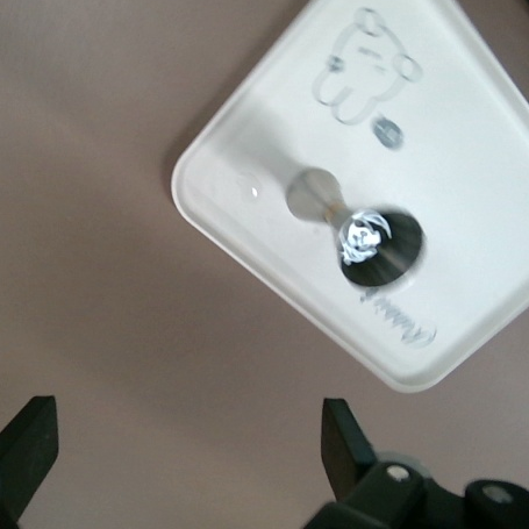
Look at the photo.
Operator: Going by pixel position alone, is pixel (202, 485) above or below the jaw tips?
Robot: below
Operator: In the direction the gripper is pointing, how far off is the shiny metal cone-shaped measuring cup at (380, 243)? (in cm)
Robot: 7.4
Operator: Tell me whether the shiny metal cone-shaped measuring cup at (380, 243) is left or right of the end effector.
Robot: right
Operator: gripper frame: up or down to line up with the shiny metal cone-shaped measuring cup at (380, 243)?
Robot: up
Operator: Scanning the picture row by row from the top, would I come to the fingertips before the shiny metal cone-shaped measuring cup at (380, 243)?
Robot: no
